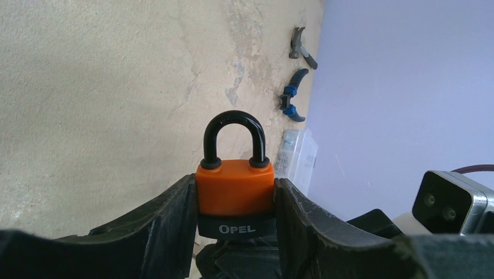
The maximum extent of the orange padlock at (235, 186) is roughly 2.7 in.
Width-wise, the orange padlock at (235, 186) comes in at 1.6 in.
